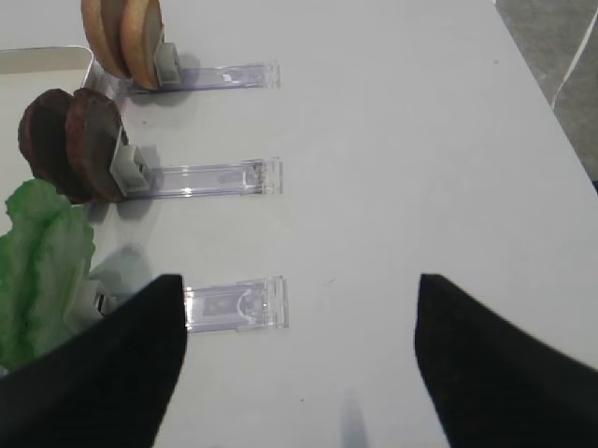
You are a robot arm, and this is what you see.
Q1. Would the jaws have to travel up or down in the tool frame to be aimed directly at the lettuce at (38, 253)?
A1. down

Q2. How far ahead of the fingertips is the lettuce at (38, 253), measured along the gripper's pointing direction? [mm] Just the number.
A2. 103

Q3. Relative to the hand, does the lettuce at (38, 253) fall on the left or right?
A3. left

